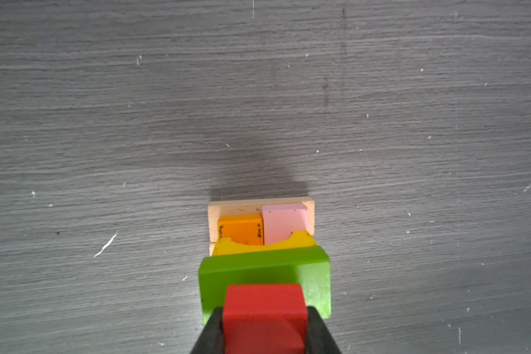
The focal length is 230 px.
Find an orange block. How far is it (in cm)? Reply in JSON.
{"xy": [241, 229], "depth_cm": 14.3}
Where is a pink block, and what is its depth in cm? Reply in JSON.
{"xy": [282, 224], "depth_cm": 14.4}
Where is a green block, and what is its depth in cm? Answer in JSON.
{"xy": [264, 269], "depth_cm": 10.2}
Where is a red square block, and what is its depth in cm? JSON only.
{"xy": [264, 328], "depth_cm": 8.1}
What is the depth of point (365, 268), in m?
0.189
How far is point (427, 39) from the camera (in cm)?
16.4
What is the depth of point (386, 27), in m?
0.160
